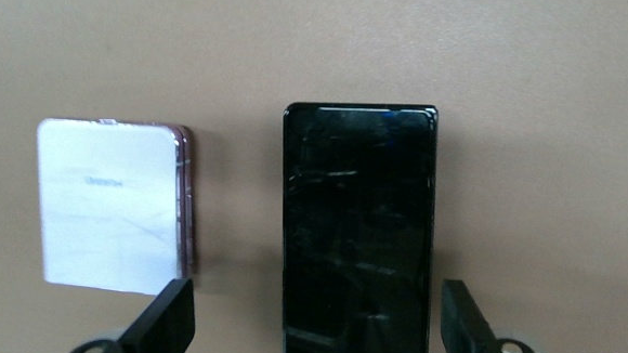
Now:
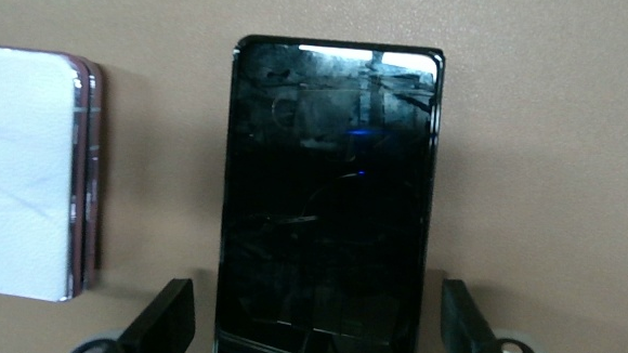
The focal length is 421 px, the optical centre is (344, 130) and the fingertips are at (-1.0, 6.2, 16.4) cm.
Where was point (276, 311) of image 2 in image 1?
[326, 299]
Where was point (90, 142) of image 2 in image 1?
[186, 184]
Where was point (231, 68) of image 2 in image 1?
[282, 124]
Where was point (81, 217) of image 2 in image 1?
[184, 237]
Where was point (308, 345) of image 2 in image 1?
[348, 330]
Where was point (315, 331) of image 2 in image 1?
[354, 316]
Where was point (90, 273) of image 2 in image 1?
[191, 277]
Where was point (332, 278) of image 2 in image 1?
[364, 274]
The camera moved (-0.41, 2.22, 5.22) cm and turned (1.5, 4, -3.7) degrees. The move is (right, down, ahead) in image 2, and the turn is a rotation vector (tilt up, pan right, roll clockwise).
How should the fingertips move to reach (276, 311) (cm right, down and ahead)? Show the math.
In image 1: (326, 299)
Lens distortion: small, but the shift is too small to rely on once the turn is undone
Depth ≈ 14.5 cm
Right of the camera = (x - centre x) * depth / focal length = (276 - 344) * 14.5 / 421 = -2.3 cm
Down from the camera = (y - centre y) * depth / focal length = (311 - 130) * 14.5 / 421 = 6.2 cm
Offset = (right, down, depth) - fingertips = (-2.3, 6.2, 14.5) - (-1.0, 6.2, 16.4) = (-1.3, 0.0, -1.9) cm
Between the fingers? yes
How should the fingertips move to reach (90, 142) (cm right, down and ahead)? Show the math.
In image 1: (186, 184)
Lens distortion: small
Without the rotation = (186, 184) rotated by (-1.5, -4, 3.7) degrees = (147, 185)
Parallax in x = 147 - 90 = 57 px
Pixels from centre = 147 - 344 = -197 px
Depth = (focal length * move right - pixels from centre * move ahead) / parallax = (421 * (-0.41) - (-197) * 5.22) / 57 = (-172.61 - (-1028.34)) / 57 = 855.73 / 57 = 15.0 cm
Right of the camera = (x - centre x) * depth / focal length = (90 - 344) * 15.0 / 421 = -9.0 cm
Down from the camera = (y - centre y) * depth / focal length = (142 - 130) * 15.0 / 421 = 0.4 cm
Offset = (right, down, depth) - fingertips = (-9.0, 0.4, 15.0) - (-1.0, 6.2, 16.4) = (-8.0, -5.8, -1.4) cm
Between the fingers? no
